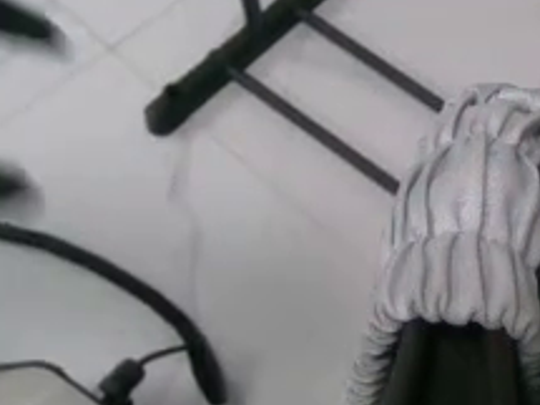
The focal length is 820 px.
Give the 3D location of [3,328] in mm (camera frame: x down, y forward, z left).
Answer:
(147, 1025, 302)

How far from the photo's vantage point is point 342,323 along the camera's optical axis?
3.281 feet

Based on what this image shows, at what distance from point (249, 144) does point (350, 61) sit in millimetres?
196

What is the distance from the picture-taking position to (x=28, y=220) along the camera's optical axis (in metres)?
1.104

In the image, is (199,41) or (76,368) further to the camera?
(199,41)

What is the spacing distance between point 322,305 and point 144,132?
351 millimetres

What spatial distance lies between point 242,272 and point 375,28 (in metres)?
0.427

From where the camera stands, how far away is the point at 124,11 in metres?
1.266

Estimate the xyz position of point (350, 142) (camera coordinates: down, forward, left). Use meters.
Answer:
(-0.083, 1.124, -0.113)

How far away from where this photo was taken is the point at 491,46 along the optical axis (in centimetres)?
117.5

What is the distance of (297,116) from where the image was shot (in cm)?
113.7

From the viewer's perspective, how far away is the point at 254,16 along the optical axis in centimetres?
114.8

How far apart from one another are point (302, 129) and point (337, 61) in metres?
0.130

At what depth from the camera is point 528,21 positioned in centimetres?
119.1

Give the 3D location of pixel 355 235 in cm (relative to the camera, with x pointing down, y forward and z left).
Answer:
(4.2, 105.4, -11.2)

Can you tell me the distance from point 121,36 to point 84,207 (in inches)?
11.00

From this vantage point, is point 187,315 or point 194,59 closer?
point 187,315

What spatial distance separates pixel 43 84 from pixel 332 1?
0.427m

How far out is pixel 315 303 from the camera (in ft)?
3.338

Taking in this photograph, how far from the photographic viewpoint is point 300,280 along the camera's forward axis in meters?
1.034
